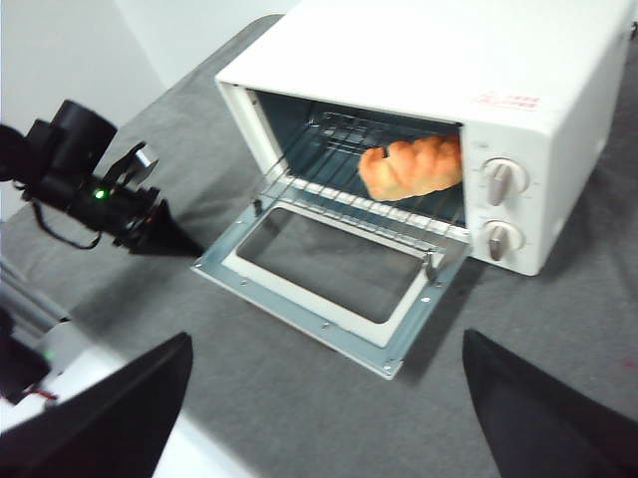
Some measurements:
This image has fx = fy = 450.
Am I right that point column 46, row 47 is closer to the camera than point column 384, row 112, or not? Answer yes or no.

no

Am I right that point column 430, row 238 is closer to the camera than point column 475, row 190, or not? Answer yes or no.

no

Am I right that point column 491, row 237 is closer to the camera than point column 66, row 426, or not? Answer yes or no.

no

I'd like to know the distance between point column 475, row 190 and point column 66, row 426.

37cm

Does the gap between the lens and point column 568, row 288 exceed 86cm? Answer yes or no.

no

